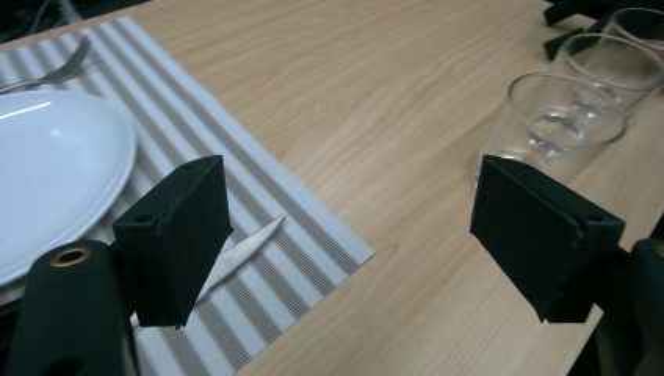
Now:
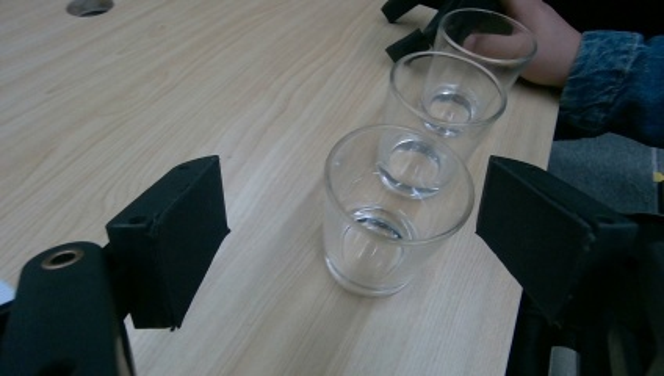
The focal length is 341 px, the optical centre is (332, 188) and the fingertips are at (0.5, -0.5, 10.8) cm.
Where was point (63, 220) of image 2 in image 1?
[286, 113]
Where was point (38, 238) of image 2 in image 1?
[267, 124]
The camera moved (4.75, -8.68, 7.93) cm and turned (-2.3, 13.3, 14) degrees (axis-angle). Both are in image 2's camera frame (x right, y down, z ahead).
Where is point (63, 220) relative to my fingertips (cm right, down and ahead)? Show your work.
In image 1: (286, 113)
Lens distortion: small
Corrected for the turn = (286, 113) rotated by (2.3, -13.3, -14) degrees = (181, 118)
Parallax in x = 181 − 63 = 118 px
Pixels from centre = 181 − 332 = -151 px
Depth = (focal length × move right − pixels from centre × move ahead) ÷ parallax = (341 × 4.75 − (-151) × 7.93) ÷ 118 = (1619.75 − (-1197.43)) ÷ 118 = 2817.18 ÷ 118 = 23.9 cm
Right of the camera ≈ -19.1 cm
Down from the camera ≈ 2.3 cm
Offset = (right, down, depth) − fingertips = (-19.1, 2.3, 23.9) − (0.5, -0.5, 10.8) = (-19.6, 2.8, 13.1) cm
Between the fingers? no
